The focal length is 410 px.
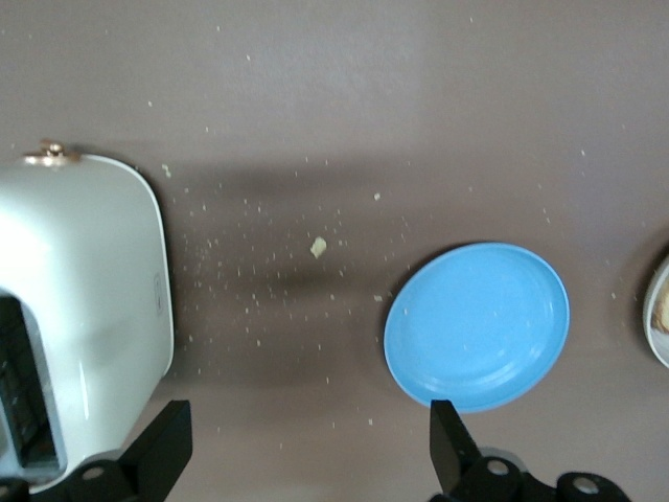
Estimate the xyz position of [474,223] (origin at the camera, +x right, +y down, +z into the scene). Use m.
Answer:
(0.136, -0.032, 0.406)

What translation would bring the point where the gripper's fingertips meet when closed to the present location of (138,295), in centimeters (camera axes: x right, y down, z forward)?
(-14.7, -3.1, 15.4)

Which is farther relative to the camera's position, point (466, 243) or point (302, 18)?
point (466, 243)

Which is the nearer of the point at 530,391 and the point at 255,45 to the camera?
the point at 255,45

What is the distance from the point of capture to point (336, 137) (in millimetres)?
368

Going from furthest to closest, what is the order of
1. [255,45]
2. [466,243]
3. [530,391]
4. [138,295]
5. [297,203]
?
1. [530,391]
2. [466,243]
3. [297,203]
4. [255,45]
5. [138,295]

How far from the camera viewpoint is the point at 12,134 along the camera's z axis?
345 mm

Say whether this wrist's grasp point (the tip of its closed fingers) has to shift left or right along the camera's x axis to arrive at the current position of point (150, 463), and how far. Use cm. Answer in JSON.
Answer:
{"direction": "left", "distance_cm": 4.5}

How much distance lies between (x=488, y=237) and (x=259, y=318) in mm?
249

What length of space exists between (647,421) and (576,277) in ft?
0.80

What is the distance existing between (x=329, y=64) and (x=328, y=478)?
46.8 cm

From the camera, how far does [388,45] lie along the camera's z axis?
0.35 metres

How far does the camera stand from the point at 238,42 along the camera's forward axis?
336mm

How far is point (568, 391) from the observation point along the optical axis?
48.6cm

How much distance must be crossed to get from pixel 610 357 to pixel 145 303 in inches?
19.99

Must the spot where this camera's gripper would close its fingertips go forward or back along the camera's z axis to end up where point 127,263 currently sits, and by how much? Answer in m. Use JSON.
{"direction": "forward", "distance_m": 0.134}

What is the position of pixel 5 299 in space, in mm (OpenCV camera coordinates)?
(-208, 28, 252)

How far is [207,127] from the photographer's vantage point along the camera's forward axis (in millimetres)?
356

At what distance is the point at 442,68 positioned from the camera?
1.168ft

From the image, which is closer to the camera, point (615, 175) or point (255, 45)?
point (255, 45)

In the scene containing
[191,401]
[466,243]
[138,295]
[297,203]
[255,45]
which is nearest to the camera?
[138,295]

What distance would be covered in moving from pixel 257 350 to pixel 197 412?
10.6 centimetres

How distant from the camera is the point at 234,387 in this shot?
44.6 centimetres

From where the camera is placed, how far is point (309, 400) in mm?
460

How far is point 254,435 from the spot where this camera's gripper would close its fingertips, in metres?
0.35

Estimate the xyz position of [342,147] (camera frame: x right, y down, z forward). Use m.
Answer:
(0.004, -0.099, 0.371)

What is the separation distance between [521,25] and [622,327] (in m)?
0.35
